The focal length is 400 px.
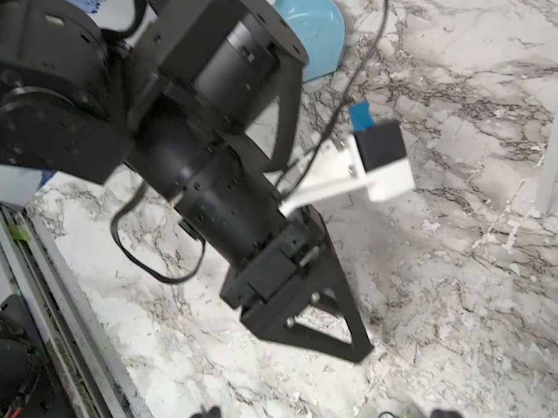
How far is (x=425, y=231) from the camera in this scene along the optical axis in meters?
0.335

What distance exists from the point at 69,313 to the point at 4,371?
0.084 metres

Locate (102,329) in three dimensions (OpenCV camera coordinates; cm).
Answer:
(-18.1, 11.7, 43.1)

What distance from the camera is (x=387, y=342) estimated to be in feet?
1.005

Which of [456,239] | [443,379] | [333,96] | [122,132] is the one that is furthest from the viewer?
[333,96]

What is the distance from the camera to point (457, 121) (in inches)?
14.75

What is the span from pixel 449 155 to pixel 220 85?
0.811 feet

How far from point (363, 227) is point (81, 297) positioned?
1.070 feet

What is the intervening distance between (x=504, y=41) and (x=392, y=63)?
115mm

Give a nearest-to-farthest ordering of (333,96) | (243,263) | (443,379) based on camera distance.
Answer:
(243,263) < (443,379) < (333,96)

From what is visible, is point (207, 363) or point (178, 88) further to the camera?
point (207, 363)

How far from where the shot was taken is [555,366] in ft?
0.834

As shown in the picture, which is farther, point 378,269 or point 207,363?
point 207,363

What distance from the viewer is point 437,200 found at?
0.345 m

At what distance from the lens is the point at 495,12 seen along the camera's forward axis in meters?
0.420

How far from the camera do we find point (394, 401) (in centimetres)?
28.5

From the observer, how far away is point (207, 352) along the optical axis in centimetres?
36.6

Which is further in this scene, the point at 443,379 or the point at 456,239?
the point at 456,239

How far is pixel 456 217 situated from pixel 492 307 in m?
0.078

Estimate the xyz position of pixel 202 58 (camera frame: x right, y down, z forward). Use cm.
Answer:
(-3.5, -6.7, 19.4)

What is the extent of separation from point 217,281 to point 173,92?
0.232 m

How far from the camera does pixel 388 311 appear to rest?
0.317 m

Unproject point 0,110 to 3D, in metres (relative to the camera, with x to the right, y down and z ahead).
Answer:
(-0.107, -0.036, 0.166)
